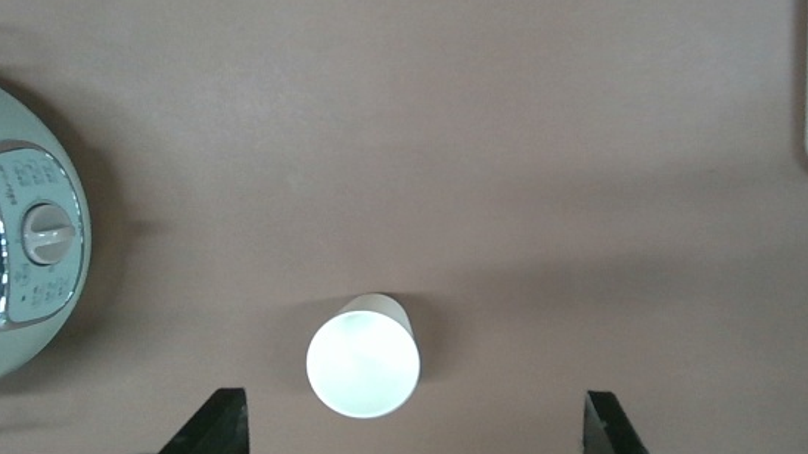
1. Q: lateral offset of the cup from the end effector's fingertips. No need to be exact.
From here, 2 inches left.
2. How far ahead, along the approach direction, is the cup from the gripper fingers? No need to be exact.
Still 9 inches.
